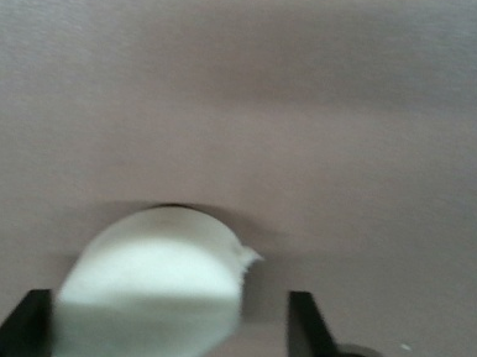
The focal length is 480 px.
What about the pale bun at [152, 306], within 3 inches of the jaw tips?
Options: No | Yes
Yes
